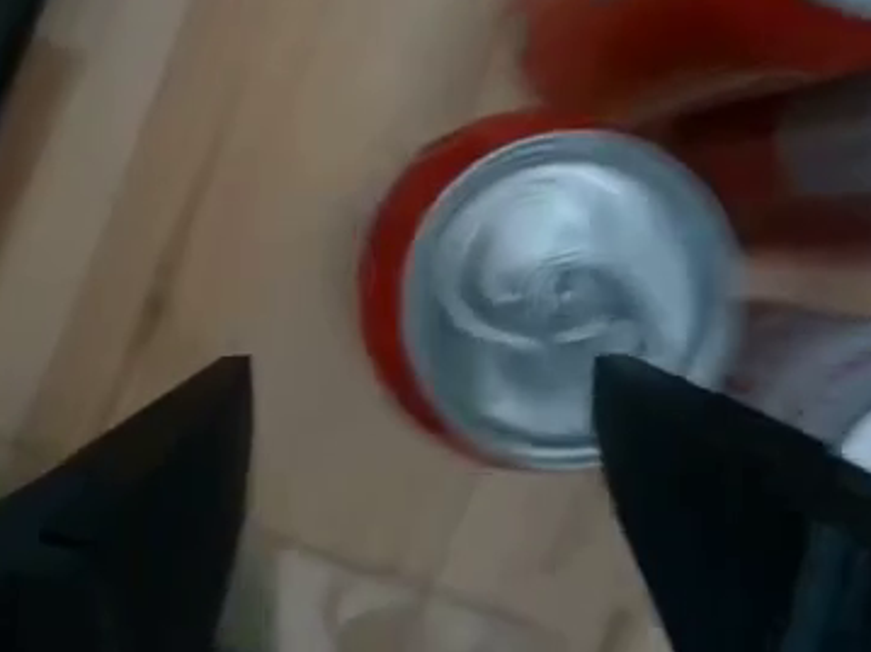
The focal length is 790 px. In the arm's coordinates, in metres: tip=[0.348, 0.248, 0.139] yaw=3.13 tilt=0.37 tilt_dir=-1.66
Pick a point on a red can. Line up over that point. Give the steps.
Red can: pixel (544, 294)
Going straight down, the gripper lands at: (404, 379)
Gap right in the image ≈ 0.022 m
Gap up in the image ≈ 0.013 m
Image right, in the arm's axes = (cos(yaw), sin(yaw)) = (cos(3.13), sin(3.13)) = (-1.000, 0.012)
Image up, in the arm's axes = (-sin(yaw), cos(yaw)) = (-0.012, -1.000)
Move = gap right × image right + gap up × image up = 0.022 × (-1.000, 0.012) + 0.013 × (-0.012, -1.000) = (-0.022, -0.013) m
Target = tip + move = (0.348, 0.248) + (-0.022, -0.013) = (0.326, 0.235) m
Distance to move = √((-0.022)² + (-0.013)²) = 0.026 m
Lined up before moving (within 0.02 m)? 0.026 ≥ 0.02, so no
